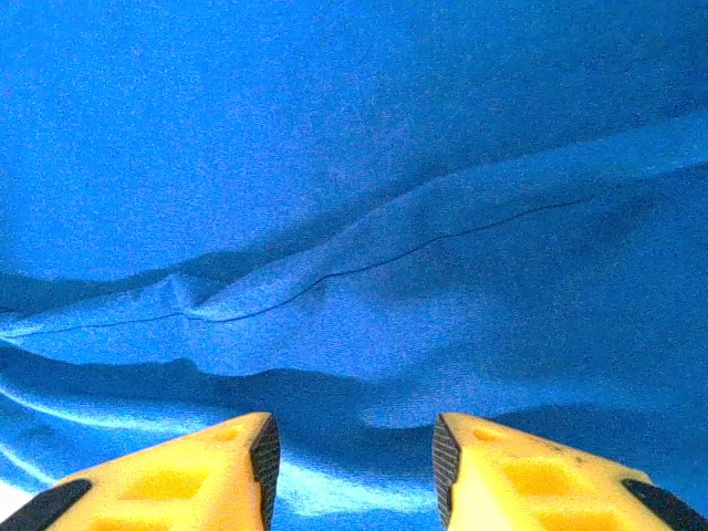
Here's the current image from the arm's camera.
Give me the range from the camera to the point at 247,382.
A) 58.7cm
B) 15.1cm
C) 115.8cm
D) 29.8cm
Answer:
B
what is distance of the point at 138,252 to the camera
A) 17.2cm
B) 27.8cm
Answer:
A
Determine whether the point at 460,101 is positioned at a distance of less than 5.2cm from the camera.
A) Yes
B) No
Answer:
B
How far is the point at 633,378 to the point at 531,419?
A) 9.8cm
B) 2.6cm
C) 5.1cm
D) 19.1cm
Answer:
B
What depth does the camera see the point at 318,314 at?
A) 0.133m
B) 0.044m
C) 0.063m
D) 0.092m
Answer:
A
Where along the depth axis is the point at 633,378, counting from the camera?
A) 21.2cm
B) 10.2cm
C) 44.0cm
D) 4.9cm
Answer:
B
